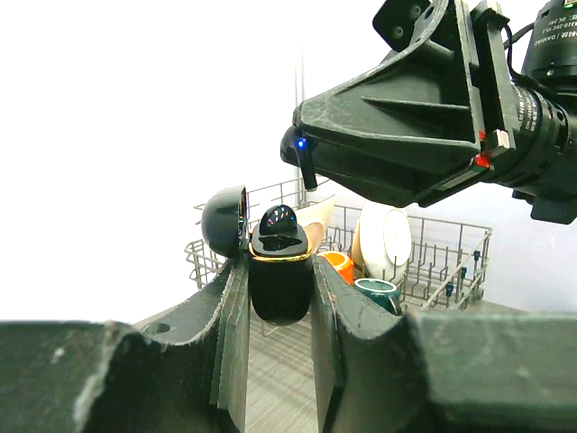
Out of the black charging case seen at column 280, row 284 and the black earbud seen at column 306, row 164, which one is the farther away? the black earbud
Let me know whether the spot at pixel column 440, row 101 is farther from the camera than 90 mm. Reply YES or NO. YES
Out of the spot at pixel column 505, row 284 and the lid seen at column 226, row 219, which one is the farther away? the spot at pixel column 505, row 284
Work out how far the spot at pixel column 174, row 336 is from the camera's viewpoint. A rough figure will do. 65 mm
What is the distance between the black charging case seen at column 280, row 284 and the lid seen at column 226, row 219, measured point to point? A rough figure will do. 30 mm
